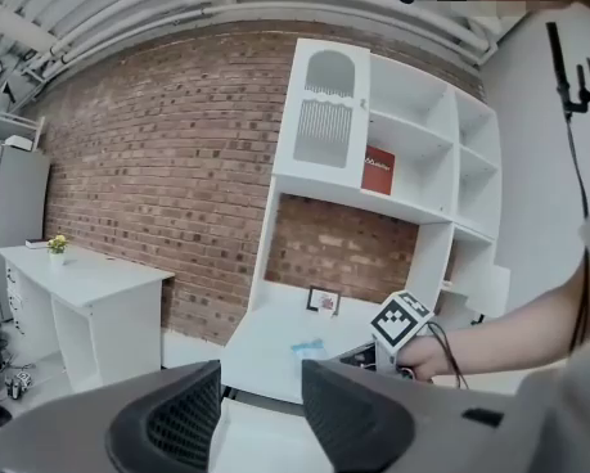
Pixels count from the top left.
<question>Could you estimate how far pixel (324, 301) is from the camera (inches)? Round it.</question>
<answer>Close to 33 in.</answer>
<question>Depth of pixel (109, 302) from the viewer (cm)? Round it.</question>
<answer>It's roughly 53 cm from the lens.</answer>
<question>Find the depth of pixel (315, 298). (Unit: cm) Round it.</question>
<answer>Pixel (315, 298) sits about 89 cm away.</answer>
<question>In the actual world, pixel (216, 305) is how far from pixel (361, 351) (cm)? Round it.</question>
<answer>Estimated: 93 cm.</answer>
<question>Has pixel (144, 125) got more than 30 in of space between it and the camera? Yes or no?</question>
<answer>Yes.</answer>
